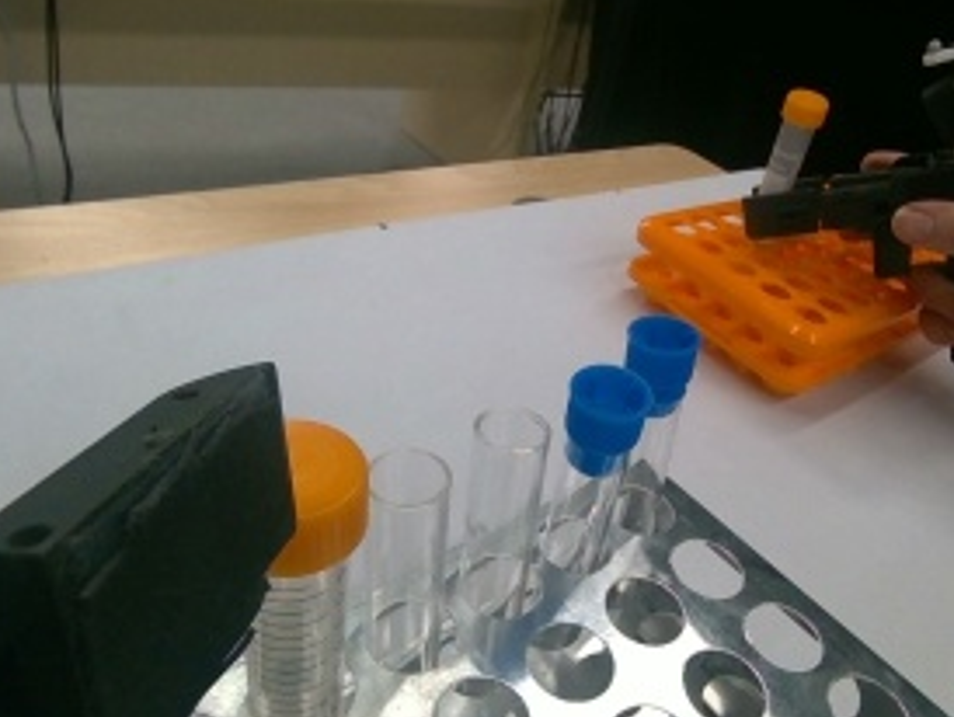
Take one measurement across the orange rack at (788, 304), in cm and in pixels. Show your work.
Real size ~ 15.2 cm
Edge pixels: (636, 258), (895, 340)
Apparent size = sqrt((895 - 636)**2 + (340 - 258)**2) = 272 px
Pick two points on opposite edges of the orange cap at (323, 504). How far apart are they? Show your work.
Real size ~ 2.0 cm
Edge pixels: (317, 569), (331, 431)
Apparent size = sqrt((331 - 317)**2 + (569 - 431)**2) = 139 px
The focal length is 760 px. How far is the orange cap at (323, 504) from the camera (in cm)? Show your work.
Depth = focal length * real size / apparent size = 760 * 2.0 / 139 = 10.9 cm
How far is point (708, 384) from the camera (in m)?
0.389
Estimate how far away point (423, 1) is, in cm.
159.9
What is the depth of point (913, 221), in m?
0.358
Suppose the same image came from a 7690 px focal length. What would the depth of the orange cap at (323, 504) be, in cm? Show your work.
Depth = focal length * real size / apparent size = 7690 * 2.0 / 139 = 110.6 cm
